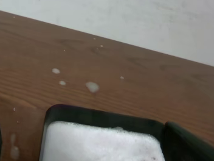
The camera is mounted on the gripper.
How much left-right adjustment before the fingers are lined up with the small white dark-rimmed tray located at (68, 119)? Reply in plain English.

Relative to the jaws, the side-to-side position of the small white dark-rimmed tray located at (68, 119) is 1.9 centimetres left.

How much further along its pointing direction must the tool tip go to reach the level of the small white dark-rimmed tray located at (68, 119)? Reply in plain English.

In the pointing direction, the distance still to close between the jaws and the small white dark-rimmed tray located at (68, 119) is 14.7 centimetres.

